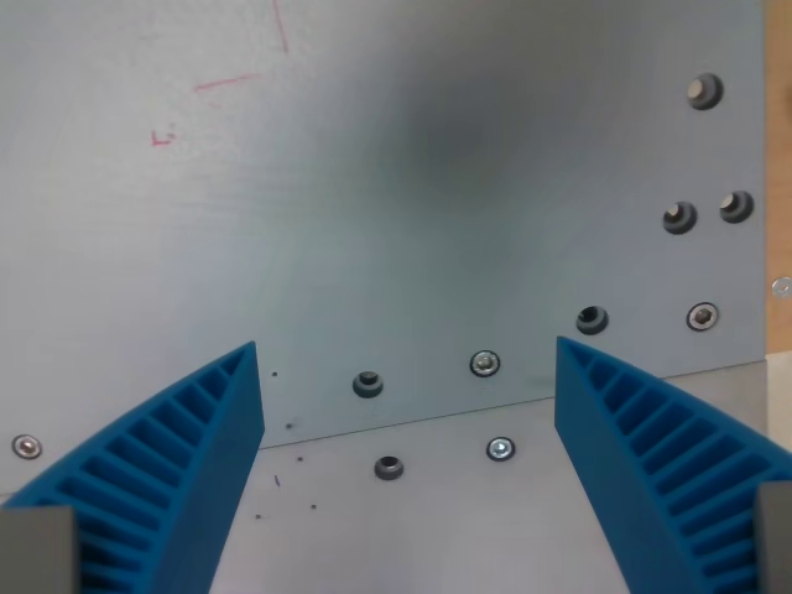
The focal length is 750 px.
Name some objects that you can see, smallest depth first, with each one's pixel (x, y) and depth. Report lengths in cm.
- metal screw: [696, 88]; 38.2 cm
- metal screw: [730, 201]; 40.4 cm
- metal screw: [701, 317]; 43.1 cm
- metal screw: [484, 363]; 43.9 cm
- metal screw: [366, 378]; 44.2 cm
- metal screw: [25, 446]; 45.9 cm
- metal screw: [499, 448]; 46.1 cm

